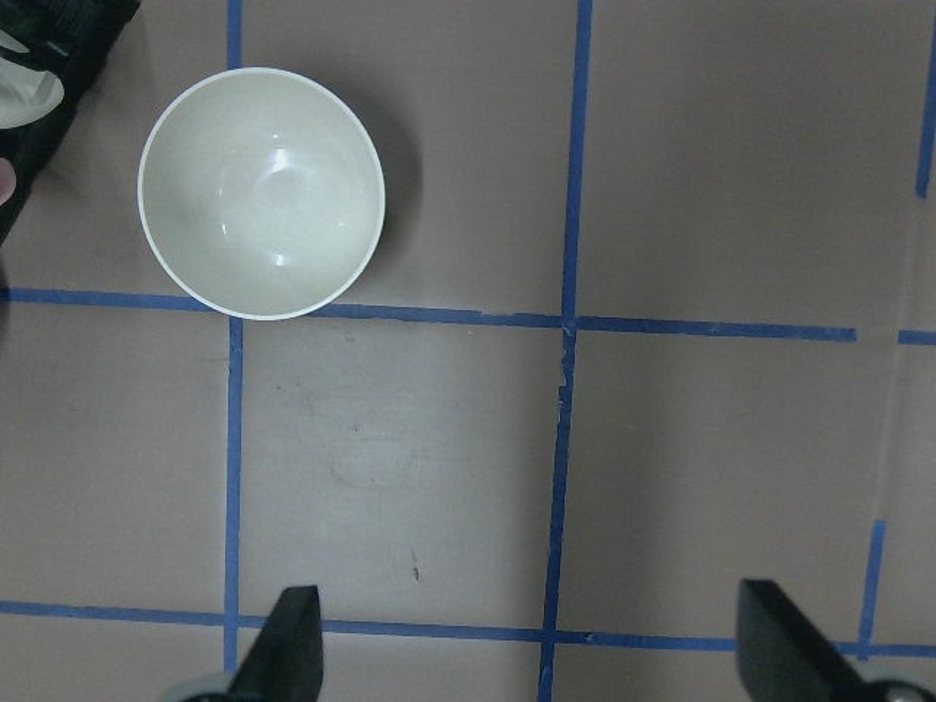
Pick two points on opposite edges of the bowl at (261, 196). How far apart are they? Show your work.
Physical size ≈ 15.2 cm
Opposite edges: (261, 68), (261, 319)
Apparent size = 319 - 68 = 251 px
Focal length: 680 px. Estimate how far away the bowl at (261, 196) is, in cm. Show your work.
Distance from the camera = focal length · physical size / apparent size = 680 · 15.2 / 251 = 41.2 cm
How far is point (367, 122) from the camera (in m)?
0.46
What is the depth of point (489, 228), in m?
0.47
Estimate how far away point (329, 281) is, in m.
0.46
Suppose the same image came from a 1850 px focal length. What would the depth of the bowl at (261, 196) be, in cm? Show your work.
Distance from the camera = focal length · physical size / apparent size = 1850 · 15.2 / 251 = 112.0 cm
